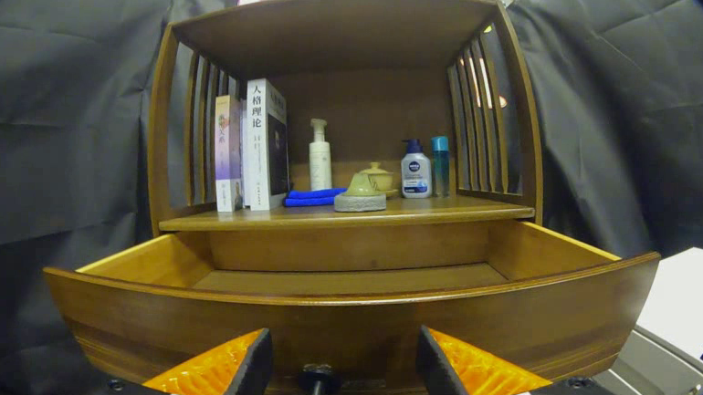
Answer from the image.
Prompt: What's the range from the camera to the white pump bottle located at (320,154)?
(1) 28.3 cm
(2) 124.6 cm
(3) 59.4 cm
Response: 3

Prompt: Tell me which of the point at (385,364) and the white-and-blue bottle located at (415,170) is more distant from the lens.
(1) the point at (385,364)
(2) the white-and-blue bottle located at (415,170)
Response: 2

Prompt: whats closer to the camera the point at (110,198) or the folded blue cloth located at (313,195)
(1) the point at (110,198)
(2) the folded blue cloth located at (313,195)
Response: 2

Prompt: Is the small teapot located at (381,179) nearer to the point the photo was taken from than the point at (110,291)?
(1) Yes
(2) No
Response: 2

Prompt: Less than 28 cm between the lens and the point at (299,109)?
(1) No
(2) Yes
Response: 1

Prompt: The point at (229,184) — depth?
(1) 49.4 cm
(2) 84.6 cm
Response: 1

